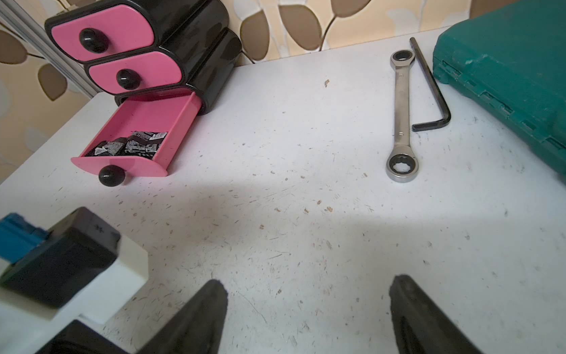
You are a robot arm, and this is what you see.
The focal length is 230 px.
<question>Given 100 millimeters, is the point at <347, 122> nearer the camera than that?</question>
<answer>no</answer>
<question>Given 300 millimeters, is the point at <376, 332> nearer the camera than that?</question>
<answer>yes</answer>
<question>Given 700 millimeters, is the point at <399, 125> nearer the camera than that?</question>
<answer>yes</answer>
